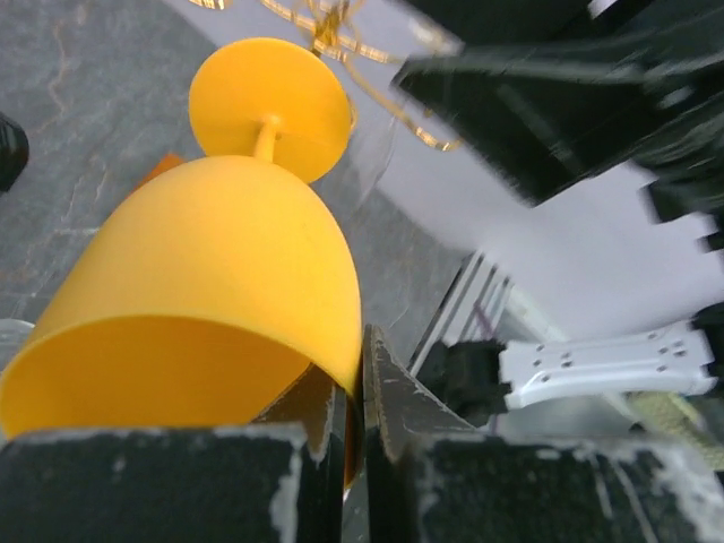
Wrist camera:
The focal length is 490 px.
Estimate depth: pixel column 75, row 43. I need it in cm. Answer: 63.9 cm, roughly.
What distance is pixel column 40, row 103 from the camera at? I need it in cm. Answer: 57.4 cm from the camera.
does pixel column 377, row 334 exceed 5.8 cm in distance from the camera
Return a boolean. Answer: True
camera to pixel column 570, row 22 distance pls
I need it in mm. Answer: Looks like 216 mm.
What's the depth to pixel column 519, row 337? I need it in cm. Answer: Approximately 79.5 cm.
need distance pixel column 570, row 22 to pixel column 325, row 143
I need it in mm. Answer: That's roughly 123 mm.
